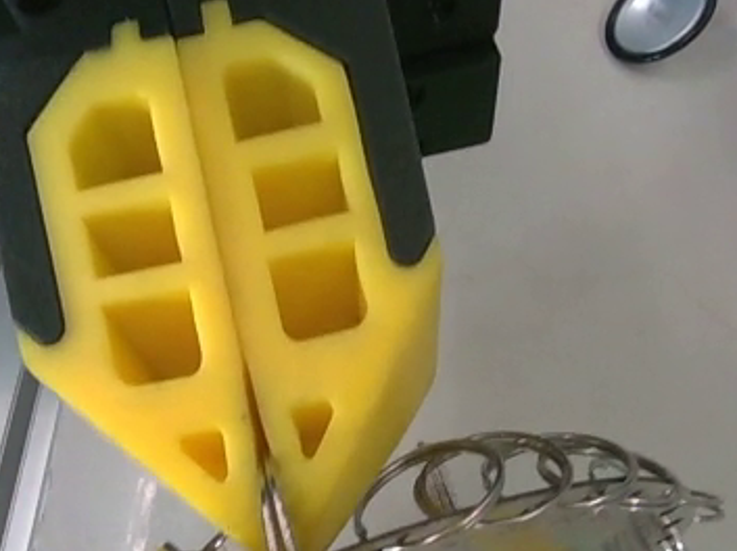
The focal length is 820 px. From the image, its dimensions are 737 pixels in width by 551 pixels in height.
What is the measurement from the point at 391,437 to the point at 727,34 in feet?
1.053

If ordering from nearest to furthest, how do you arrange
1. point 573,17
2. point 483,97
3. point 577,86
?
point 483,97 < point 577,86 < point 573,17

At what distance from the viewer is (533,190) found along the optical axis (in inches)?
12.54

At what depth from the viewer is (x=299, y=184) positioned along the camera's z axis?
99 millimetres

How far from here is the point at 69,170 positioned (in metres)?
0.096

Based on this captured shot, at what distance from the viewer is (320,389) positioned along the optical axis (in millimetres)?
93

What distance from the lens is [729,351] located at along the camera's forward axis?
0.275m

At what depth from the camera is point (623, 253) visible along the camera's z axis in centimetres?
30.0

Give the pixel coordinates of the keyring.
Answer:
(533, 508)

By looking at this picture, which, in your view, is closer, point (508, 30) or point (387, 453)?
point (387, 453)

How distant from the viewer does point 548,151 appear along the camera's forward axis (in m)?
0.329

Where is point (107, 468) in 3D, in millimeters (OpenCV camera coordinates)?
(-88, 65, 268)

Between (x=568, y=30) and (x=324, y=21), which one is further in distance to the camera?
(x=568, y=30)

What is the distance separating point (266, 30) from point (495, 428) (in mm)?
191

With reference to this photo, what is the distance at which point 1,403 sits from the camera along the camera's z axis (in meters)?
0.285

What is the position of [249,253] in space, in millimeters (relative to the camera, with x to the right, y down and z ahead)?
(-14, -2, 95)

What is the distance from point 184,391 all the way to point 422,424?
186 mm

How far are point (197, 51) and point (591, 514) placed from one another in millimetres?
92
